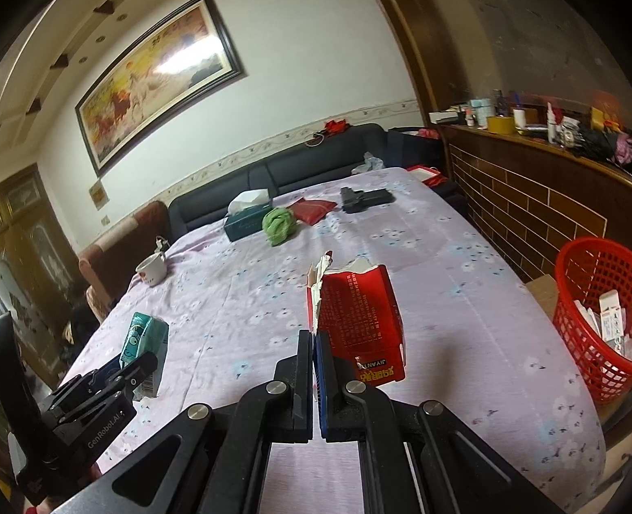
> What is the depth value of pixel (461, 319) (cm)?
Roughly 21.9 centimeters
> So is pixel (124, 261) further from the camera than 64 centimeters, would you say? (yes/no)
Yes
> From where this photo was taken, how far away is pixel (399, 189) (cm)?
Roughly 56.9 centimeters
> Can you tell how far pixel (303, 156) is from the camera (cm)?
Roughly 155.3 centimeters
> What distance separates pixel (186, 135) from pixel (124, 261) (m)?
Roughly 1.119 meters
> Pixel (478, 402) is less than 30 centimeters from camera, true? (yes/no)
Yes
